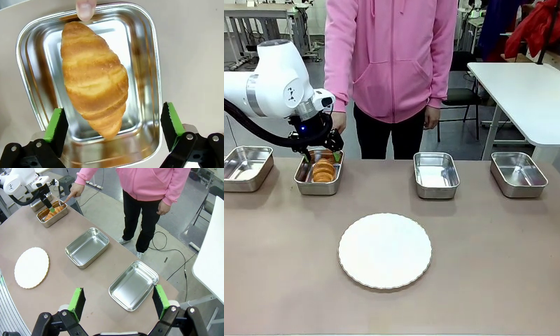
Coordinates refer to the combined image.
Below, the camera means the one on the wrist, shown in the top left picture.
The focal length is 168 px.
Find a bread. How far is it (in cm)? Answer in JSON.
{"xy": [94, 77], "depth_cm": 15.9}
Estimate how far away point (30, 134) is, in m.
0.218
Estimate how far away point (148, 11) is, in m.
0.190
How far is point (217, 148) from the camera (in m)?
0.074
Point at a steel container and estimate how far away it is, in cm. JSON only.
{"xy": [147, 63], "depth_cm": 17.0}
